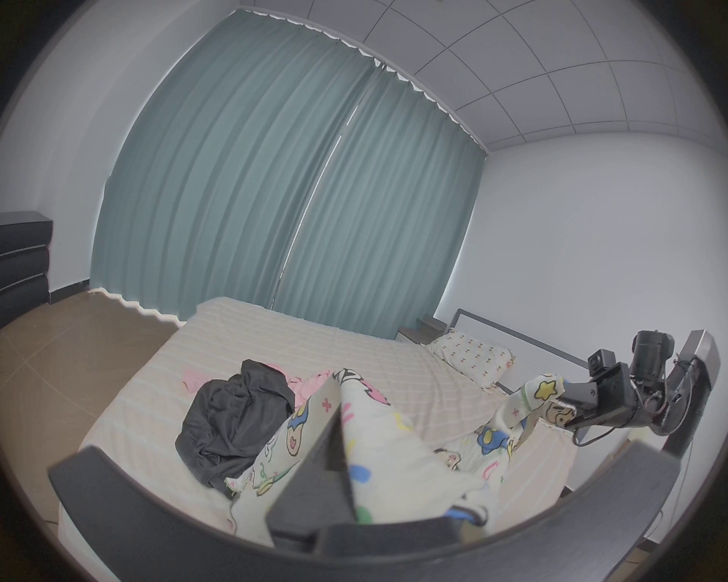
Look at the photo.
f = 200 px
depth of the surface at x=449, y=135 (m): 1.70
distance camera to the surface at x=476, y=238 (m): 1.91
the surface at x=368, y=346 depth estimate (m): 1.25
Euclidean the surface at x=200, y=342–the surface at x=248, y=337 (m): 0.22
